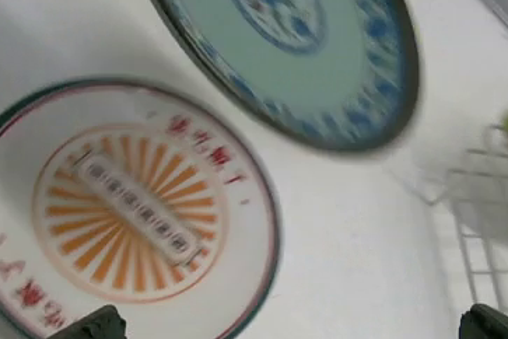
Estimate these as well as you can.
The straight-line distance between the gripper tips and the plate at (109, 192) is 208 millimeters.
